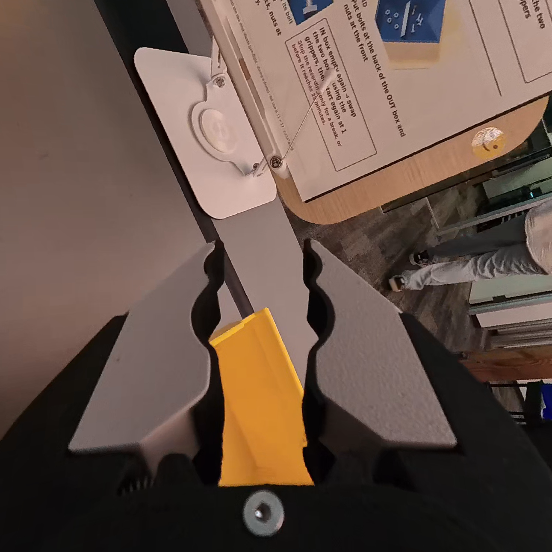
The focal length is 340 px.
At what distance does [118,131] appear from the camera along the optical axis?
0.367 m

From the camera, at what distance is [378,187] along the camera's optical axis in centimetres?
32.8

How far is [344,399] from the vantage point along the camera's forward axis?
7.1 centimetres

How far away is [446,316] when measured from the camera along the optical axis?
3.275 m

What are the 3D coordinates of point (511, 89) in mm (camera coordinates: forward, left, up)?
(277, -187, 149)

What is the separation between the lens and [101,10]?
38.6 cm

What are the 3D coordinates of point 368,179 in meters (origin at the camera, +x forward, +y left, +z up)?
(0.327, -0.087, 0.092)

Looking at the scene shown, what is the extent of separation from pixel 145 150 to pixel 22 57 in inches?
5.06

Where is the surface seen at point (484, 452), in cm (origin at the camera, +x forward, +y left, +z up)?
(6.3, -3.7, -3.1)

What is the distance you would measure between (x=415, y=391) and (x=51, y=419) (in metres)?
0.074

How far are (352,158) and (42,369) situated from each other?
1.051 feet

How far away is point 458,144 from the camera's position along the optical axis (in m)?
0.300

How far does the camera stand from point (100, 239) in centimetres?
32.7

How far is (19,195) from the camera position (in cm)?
28.4

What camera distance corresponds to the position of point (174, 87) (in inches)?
17.14
